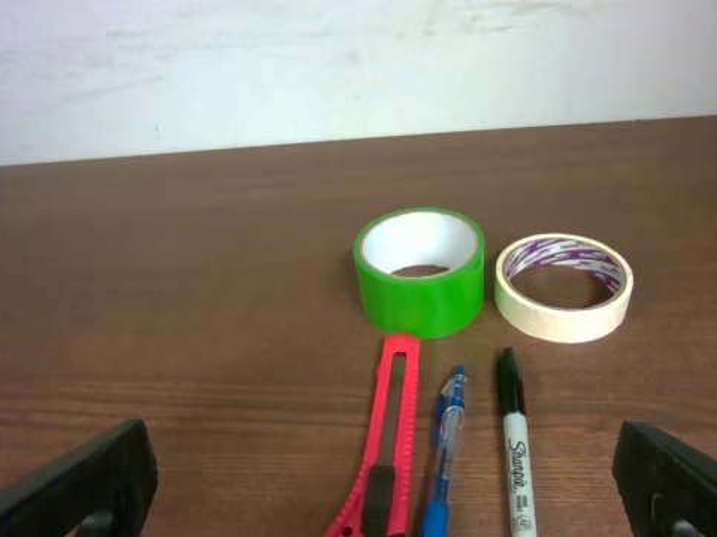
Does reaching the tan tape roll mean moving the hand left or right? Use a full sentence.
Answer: The side of the gripper that the tan tape roll is on is the right.
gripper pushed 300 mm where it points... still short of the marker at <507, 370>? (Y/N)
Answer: N
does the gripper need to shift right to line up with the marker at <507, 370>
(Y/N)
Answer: Y
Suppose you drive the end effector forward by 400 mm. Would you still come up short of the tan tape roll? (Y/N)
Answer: N
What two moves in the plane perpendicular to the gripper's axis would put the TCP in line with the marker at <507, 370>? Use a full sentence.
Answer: To center the marker at <507, 370> on the tool axis, the gripper moves 71 mm to the right and 108 mm down.
